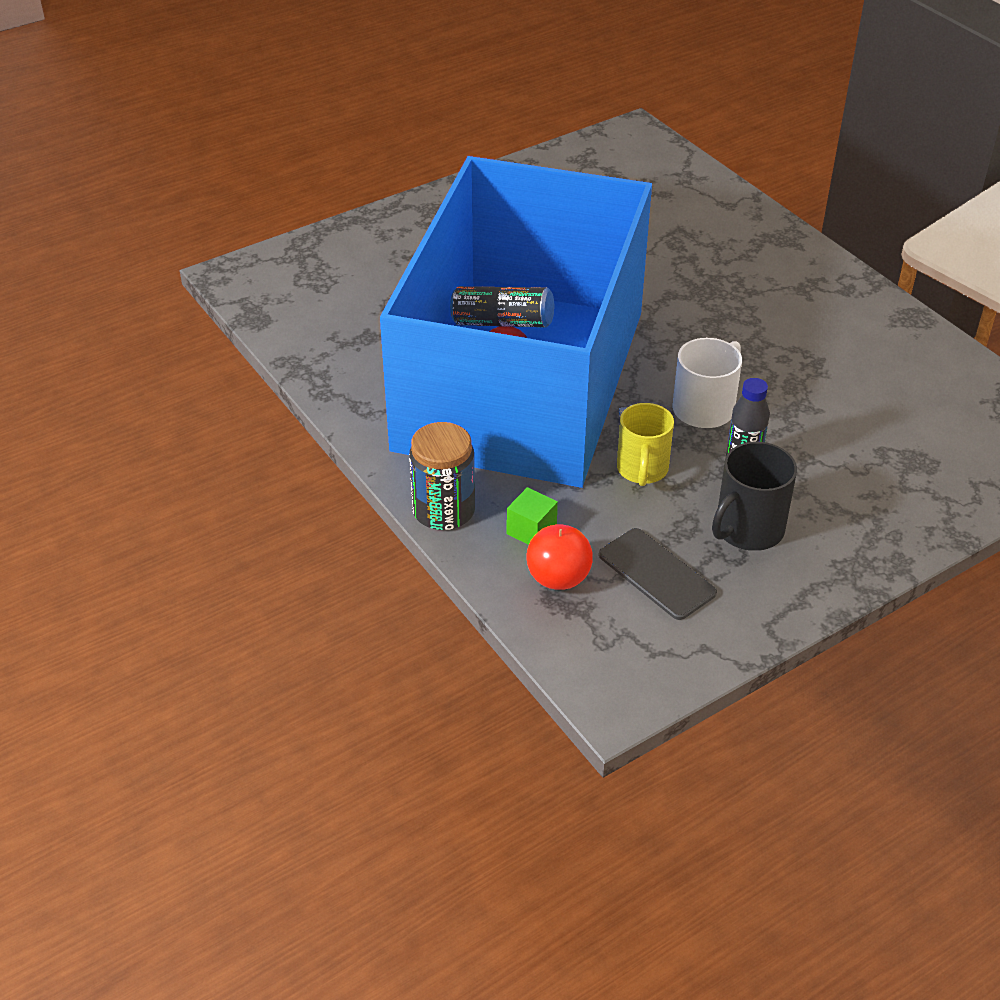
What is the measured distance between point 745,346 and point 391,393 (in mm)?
545

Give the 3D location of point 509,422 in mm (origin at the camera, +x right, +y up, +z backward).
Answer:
(12, 97, -1825)

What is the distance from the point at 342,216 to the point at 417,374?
59.7 cm

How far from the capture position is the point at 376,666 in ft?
8.505

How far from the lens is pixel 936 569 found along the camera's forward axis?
69.57 inches

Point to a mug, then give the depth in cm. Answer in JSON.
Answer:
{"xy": [752, 507], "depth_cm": 173.9}

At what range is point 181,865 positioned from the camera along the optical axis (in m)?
2.304

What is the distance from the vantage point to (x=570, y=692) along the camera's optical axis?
1.633m

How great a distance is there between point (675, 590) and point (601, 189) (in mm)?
598

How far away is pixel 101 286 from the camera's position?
3402 mm

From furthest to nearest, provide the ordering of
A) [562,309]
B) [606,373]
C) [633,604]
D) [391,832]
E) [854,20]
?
[854,20], [391,832], [562,309], [606,373], [633,604]

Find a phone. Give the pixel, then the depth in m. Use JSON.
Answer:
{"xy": [657, 573], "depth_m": 1.751}

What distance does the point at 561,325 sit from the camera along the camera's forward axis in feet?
6.907

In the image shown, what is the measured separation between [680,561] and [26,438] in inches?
68.89

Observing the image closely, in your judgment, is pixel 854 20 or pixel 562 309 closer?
pixel 562 309

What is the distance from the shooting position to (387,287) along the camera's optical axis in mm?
2176

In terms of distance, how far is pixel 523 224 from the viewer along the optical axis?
2070 mm

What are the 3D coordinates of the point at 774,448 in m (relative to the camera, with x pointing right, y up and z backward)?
(0.334, 0.063, -1.775)

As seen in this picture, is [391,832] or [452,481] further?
[391,832]
